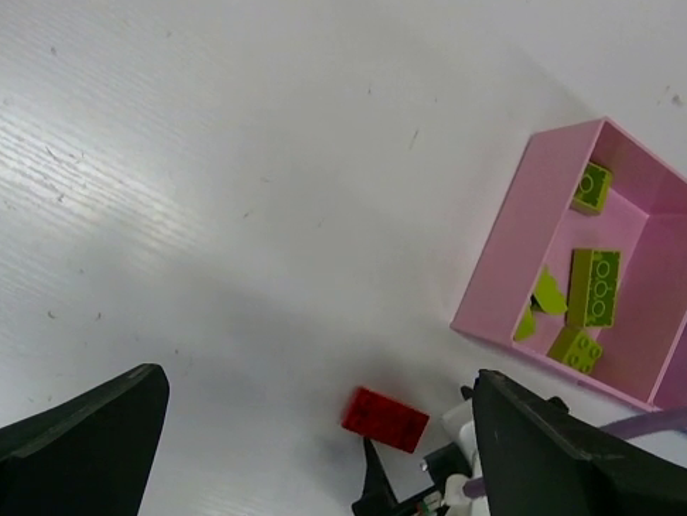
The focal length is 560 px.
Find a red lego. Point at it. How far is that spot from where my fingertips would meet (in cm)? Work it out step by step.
Where the fingertips would meet: pixel (312, 379), depth ≈ 14.9 cm
Red lego: pixel (373, 414), depth ≈ 40.6 cm
Forward = object depth − fingertip depth = 40.6 − 14.9 = 25.7 cm
Right of the fingertips ≈ 3.4 cm
Down from the fingertips ≈ 5.4 cm
Total distance = √(forward² + right² + down²) = √(25.7² + 3.4² + 5.4²) = 26.5 cm
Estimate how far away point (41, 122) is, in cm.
31.1
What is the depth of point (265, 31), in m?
0.347
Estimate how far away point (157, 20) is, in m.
0.325
